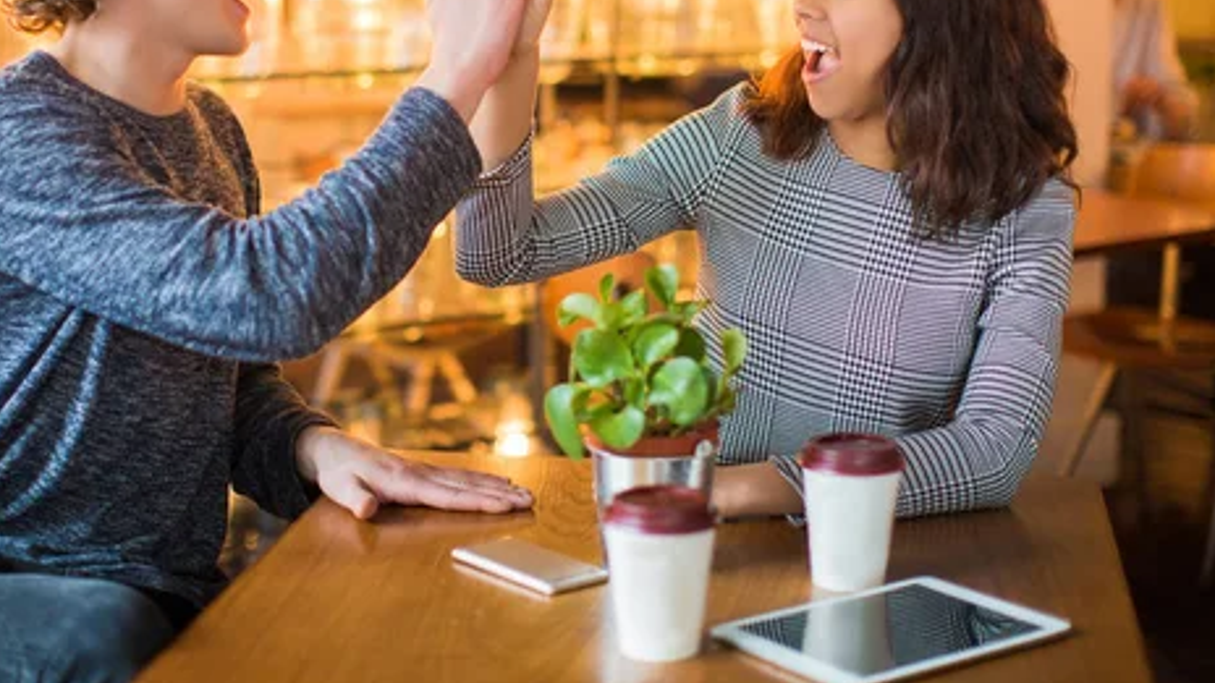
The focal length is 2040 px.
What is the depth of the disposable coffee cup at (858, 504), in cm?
174.4
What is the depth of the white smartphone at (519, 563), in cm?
180.1
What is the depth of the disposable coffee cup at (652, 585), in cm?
155.6
